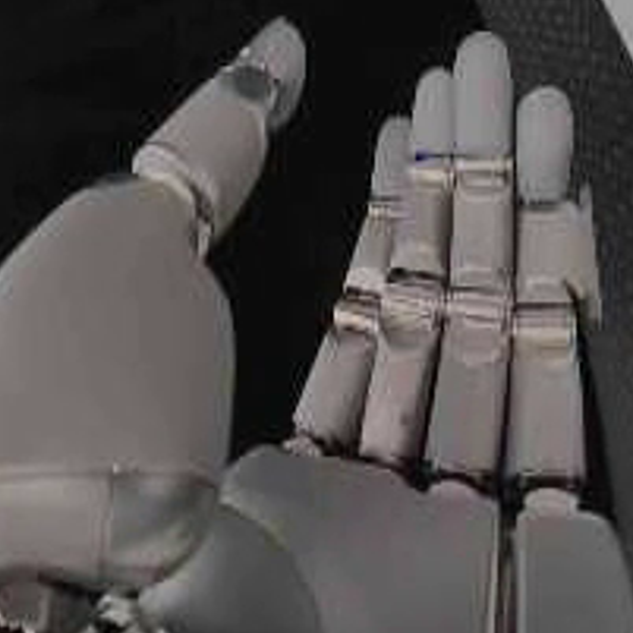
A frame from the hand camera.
### From where this photo was taken, how far away is the surface at (618, 404)? [mm] Reply in plain English.
243 millimeters from the camera.

### From where this photo was taken, how far away is the surface at (603, 48)? [mm] Reply in plain English.
184 millimeters from the camera.

### From where this photo was taken, how far away is the surface at (612, 297)? [mm] Reply in plain English.
234 millimeters from the camera.

### From where this photo was taken, how far away is the surface at (593, 26)? [mm] Reply in plain English.
186 millimeters from the camera.

### From where this photo was taken, how far away is the surface at (603, 363)? [mm] Reply in plain English.
257 millimeters from the camera.

### From where this photo was taken, how far away is the surface at (615, 140)? [mm] Reply in plain English.
198 millimeters from the camera.

### Now find how far the surface at (593, 26) is from the surface at (618, 404). [mm] Reply in plain English.
About 186 millimeters, straight-line.

